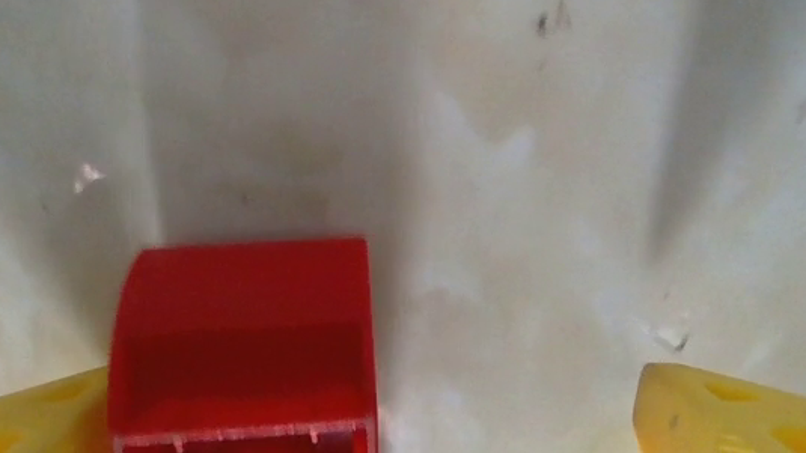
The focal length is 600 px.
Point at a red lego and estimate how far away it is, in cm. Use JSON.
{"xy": [243, 383], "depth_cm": 7.4}
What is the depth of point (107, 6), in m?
0.079
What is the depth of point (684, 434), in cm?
8.0
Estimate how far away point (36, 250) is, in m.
0.086
